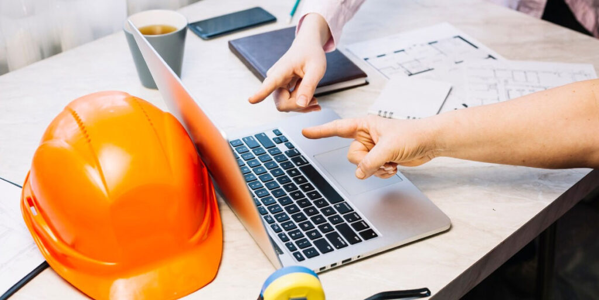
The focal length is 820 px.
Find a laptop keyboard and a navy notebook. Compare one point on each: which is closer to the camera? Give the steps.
Laptop keyboard: at (297, 197), depth ≈ 100.7 cm
Navy notebook: at (279, 45), depth ≈ 128.9 cm
Comparison: 100.7 < 128.9
Closer to the camera: laptop keyboard
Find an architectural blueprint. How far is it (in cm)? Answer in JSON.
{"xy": [420, 50], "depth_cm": 132.7}
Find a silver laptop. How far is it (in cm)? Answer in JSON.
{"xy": [299, 186], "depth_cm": 102.5}
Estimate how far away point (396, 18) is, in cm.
143.4
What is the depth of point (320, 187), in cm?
102.4
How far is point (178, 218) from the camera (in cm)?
92.1
